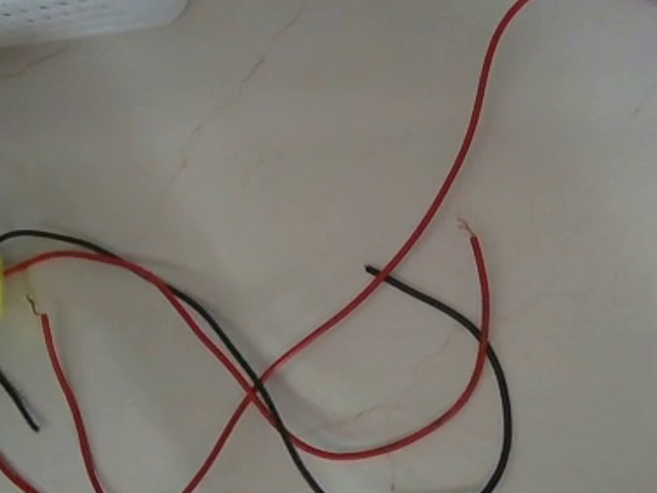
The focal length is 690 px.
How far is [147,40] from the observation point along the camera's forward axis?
377mm

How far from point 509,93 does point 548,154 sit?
3.3 centimetres

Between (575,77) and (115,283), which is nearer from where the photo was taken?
(575,77)

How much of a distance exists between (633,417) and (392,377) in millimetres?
101

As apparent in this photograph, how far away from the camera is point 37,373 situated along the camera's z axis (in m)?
0.37

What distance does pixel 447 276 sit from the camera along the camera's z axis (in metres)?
0.30

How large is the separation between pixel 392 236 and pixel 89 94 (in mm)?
191

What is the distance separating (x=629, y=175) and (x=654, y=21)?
6.7cm

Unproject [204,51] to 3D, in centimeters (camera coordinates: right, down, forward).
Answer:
(-6.3, -9.9, 36.3)

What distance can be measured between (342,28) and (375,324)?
144mm

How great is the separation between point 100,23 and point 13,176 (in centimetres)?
10.4

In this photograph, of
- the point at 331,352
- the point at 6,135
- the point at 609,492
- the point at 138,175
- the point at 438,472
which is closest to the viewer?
the point at 609,492

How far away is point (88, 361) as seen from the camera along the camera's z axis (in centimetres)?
35.9

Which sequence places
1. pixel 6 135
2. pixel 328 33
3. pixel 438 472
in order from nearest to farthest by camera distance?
pixel 438 472 < pixel 328 33 < pixel 6 135

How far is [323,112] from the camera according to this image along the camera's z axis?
0.33 metres

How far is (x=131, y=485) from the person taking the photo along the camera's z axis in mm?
338

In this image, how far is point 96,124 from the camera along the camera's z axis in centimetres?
38.1

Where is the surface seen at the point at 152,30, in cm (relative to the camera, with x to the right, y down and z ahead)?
(-9.2, -11.4, 37.6)

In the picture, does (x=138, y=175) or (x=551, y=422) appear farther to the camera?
(x=138, y=175)

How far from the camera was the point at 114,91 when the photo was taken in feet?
1.25

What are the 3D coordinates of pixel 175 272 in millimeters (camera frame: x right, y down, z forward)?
(-76, 14, 349)

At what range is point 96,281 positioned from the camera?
36.5 cm

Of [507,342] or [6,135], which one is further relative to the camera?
[6,135]
